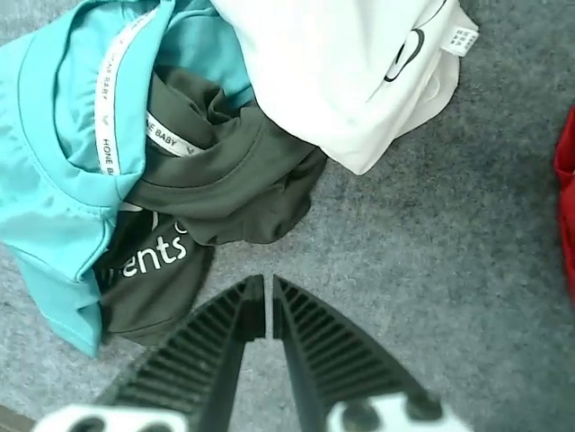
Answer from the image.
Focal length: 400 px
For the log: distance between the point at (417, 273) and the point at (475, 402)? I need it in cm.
My estimate is 8.7 cm.

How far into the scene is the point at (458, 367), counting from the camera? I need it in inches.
Somewhere near 10.1 in.

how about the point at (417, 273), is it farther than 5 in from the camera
yep

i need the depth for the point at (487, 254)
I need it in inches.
10.0 in from the camera.

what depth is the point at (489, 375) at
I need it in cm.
Around 25.4 cm.

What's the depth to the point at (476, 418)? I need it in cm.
It's 25.4 cm away.

